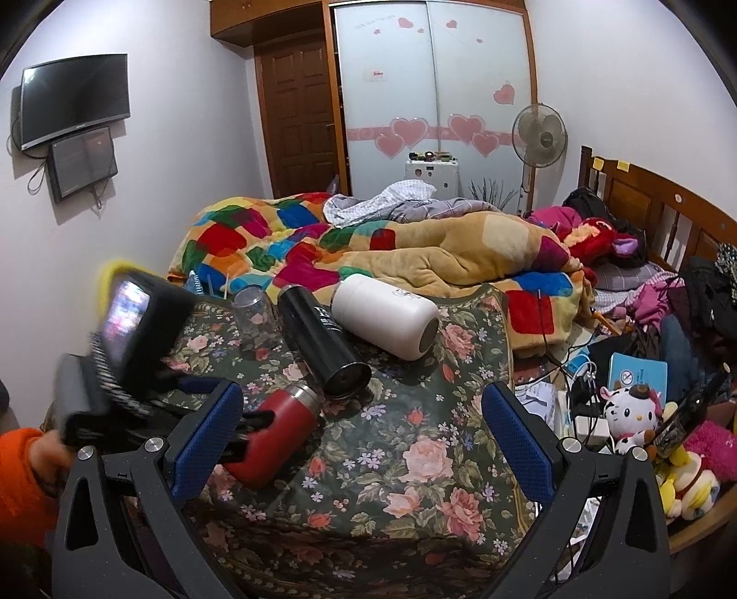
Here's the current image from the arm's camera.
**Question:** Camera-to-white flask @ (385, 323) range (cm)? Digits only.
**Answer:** 35.1

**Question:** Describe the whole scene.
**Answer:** A gripper reaches over a cloth-covered surface in a cluttered bedroom, where red, black and white cylindrical containers lie beside a clear cup. Behind them is a bed with a colourful patchwork blanket, with a wardrobe decorated with pink hearts and a wooden door at the back. Clothes, plush toys and cables are piled on the right, and a dark screen is mounted on the left wall.

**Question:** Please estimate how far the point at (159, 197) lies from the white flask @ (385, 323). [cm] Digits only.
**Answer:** 182.4

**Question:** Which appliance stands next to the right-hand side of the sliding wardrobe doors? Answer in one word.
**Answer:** Fan

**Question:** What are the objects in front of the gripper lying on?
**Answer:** They are lying on a dark cloth with a pattern of pink flowers and green leaves.

